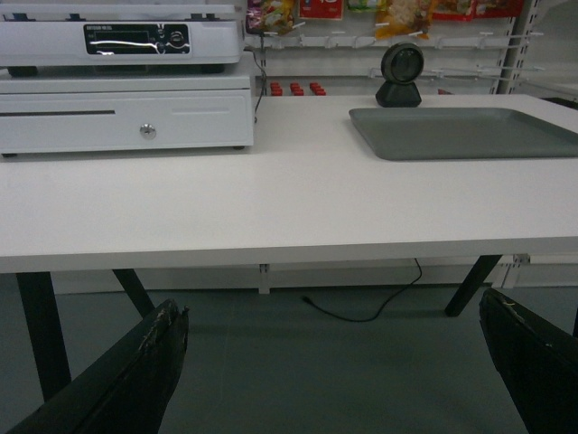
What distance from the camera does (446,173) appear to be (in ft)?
1.664

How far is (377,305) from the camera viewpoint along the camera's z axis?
4.484 ft

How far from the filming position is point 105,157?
0.550 metres

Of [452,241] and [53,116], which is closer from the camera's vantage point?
[452,241]

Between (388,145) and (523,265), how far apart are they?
1.086 m

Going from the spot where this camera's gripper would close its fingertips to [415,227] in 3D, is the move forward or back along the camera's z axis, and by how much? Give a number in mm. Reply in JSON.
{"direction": "forward", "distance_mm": 285}

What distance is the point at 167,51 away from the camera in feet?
1.616

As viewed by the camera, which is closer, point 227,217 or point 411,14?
point 227,217

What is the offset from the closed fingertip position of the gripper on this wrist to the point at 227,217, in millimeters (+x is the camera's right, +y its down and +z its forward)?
(-83, -29, 303)

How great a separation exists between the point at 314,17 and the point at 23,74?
1.017 m

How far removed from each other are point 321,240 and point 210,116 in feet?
0.931

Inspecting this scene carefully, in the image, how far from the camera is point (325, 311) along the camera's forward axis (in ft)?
4.392

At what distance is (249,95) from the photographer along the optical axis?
20.64 inches

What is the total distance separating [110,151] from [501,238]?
0.550 metres

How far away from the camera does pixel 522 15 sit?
132.7 centimetres

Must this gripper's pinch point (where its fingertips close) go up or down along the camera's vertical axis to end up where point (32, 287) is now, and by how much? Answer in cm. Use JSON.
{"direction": "down", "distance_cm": 8.3}

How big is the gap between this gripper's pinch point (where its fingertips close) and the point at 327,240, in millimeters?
265

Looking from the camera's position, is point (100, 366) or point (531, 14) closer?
point (100, 366)

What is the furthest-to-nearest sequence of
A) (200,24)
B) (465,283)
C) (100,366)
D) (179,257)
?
(465,283), (200,24), (179,257), (100,366)

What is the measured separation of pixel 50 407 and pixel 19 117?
594 millimetres

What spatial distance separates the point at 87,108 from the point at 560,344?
59.4cm

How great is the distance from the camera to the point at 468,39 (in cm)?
133.1

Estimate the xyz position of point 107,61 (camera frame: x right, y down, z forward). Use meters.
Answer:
(-0.252, -0.220, 0.492)

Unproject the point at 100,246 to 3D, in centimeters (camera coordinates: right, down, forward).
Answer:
(-18.7, 2.2, 35.3)

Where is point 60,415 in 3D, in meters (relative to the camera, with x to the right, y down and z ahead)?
(-0.040, 0.033, 0.063)

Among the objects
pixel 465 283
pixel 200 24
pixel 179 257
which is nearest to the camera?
pixel 179 257

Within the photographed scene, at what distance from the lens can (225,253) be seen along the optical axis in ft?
1.157
